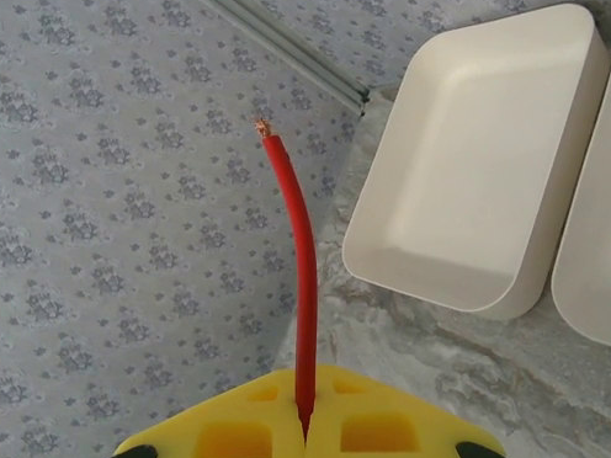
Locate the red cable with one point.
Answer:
[303,270]

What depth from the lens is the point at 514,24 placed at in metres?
0.573

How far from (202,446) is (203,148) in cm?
72.2

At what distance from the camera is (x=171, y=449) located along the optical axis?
6.4cm

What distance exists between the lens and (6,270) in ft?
2.007

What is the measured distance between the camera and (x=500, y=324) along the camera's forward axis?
1.760ft

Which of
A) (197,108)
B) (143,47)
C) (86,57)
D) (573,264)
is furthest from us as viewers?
(197,108)

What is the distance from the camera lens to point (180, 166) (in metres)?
0.738

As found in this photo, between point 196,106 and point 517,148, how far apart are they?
0.469 meters

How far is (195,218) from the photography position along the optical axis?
2.495ft

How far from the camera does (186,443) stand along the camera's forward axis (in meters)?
0.066

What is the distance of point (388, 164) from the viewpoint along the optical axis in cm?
68.4

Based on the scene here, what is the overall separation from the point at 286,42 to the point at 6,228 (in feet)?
1.685

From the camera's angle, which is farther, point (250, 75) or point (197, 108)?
point (250, 75)

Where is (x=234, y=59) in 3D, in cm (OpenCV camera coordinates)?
(-11.6, -27.8, 77.5)

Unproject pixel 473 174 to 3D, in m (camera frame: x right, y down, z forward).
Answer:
(0.220, -0.072, 0.630)

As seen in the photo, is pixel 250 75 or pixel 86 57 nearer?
pixel 86 57

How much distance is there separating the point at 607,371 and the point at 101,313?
0.618 m
